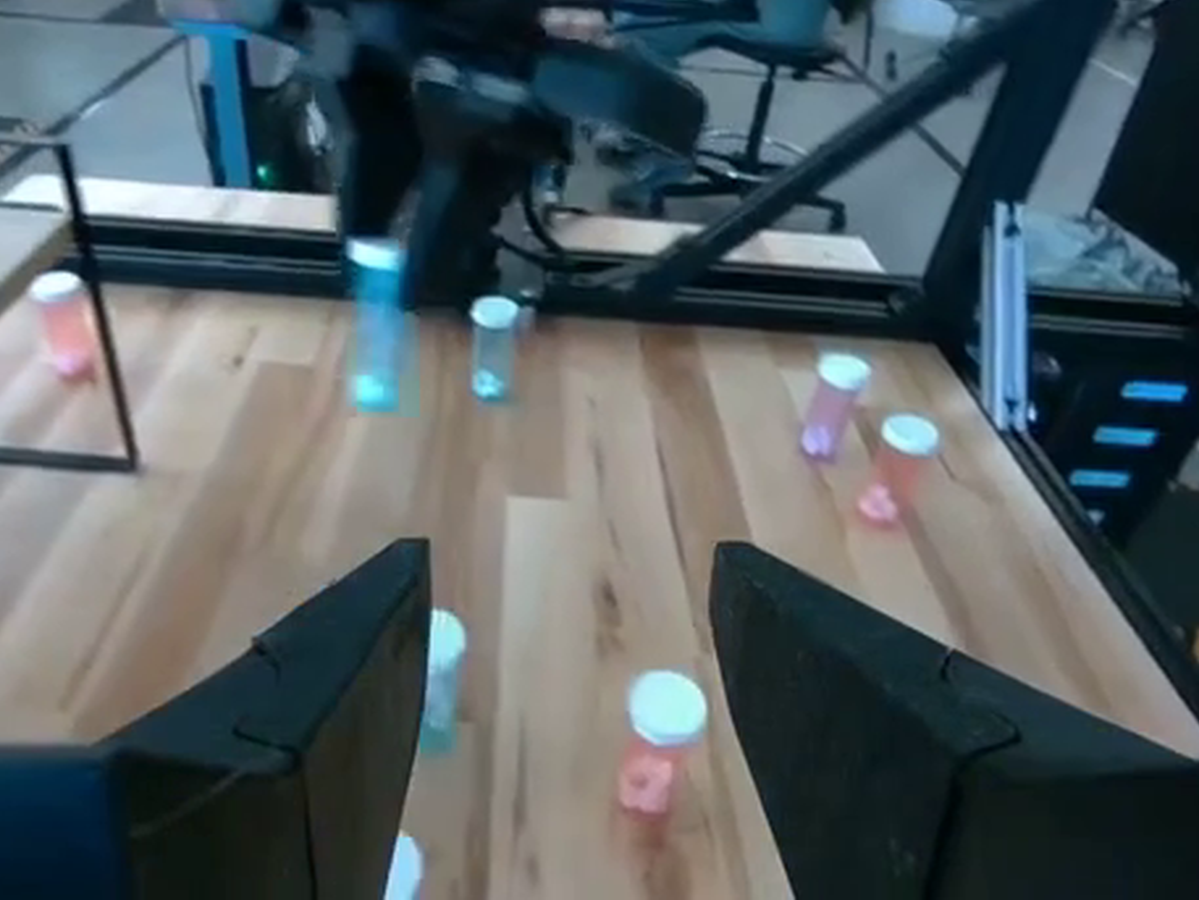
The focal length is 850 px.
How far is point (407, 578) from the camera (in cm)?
9.1
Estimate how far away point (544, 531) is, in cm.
44.6
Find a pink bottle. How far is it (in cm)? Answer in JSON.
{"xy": [846, 373], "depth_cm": 47.9}
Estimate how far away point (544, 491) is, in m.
0.470
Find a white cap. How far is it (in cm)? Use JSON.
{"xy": [665, 701], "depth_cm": 29.6}
